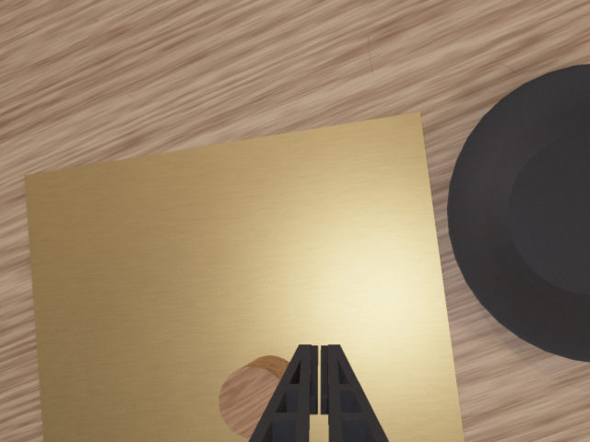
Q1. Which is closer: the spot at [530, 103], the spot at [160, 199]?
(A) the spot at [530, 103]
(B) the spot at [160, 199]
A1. A

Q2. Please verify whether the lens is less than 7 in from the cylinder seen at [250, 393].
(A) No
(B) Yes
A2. A

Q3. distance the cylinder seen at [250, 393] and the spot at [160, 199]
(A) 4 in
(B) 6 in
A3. B

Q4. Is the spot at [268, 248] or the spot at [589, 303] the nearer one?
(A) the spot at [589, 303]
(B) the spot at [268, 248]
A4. A

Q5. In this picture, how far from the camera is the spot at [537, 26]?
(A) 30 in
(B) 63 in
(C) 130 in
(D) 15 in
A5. D

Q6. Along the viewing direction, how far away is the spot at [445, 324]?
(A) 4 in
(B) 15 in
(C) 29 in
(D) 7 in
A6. B

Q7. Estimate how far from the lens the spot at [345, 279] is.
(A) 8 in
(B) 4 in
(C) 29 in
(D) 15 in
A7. D

